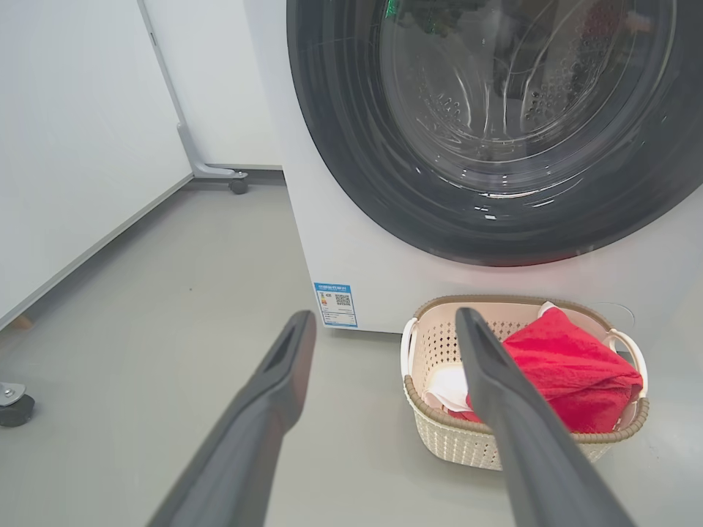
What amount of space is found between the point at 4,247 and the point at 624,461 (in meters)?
1.072

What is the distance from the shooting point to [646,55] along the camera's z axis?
1.076 feet

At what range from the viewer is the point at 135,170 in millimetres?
923

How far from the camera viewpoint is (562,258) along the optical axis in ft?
1.365

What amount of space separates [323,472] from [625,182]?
496 millimetres

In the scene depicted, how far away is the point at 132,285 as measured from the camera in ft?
2.733

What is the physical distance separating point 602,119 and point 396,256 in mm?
300

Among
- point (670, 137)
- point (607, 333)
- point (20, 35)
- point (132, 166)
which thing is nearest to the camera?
point (670, 137)

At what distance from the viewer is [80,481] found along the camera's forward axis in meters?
0.479

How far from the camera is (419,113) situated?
0.433 meters

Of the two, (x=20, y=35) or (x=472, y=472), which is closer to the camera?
(x=472, y=472)

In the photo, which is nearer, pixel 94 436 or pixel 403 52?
pixel 403 52

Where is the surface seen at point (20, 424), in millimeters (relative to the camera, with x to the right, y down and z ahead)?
(-516, 251, 562)

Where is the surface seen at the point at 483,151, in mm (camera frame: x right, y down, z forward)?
(165, -138, 439)

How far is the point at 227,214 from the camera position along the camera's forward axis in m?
1.054

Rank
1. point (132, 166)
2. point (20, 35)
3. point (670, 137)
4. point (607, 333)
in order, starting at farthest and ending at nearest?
point (132, 166)
point (20, 35)
point (607, 333)
point (670, 137)

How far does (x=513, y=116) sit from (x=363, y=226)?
0.775 ft

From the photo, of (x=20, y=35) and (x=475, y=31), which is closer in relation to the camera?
(x=475, y=31)

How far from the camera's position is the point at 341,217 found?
52.2 centimetres

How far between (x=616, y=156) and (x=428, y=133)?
0.208 m

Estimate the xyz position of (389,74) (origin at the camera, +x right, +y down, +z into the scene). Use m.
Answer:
(0.044, -0.212, 0.407)

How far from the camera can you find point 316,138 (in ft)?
1.428

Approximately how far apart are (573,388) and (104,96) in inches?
40.45
